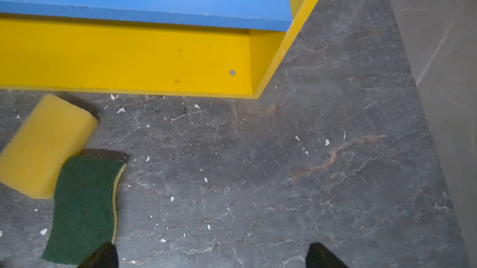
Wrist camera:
Prompt: Compared with 0.05 m, is the yellow sponge at <55, 132> wider? Reply YES or NO.
Response: YES

Prompt: Please state how far the dark-green sponge at <84, 213> has to travel left/right, up/down and forward/back, in directions relative to the camera, to get to the yellow sponge at <55, 132>. No need to be exact.
Response: left by 0.05 m, up by 0.09 m, forward by 0.03 m

